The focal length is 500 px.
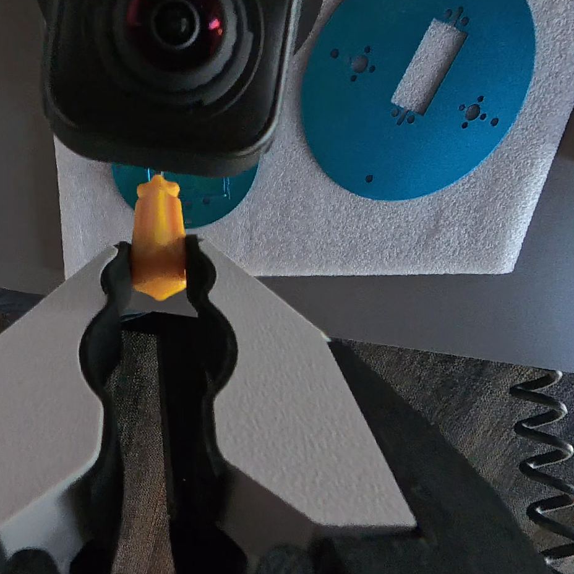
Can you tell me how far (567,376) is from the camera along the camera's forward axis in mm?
1497

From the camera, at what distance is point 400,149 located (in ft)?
0.98

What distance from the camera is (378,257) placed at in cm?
32.8

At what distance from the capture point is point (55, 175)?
9.80 inches

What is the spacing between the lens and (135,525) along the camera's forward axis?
1374mm

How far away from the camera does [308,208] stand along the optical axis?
0.30 m
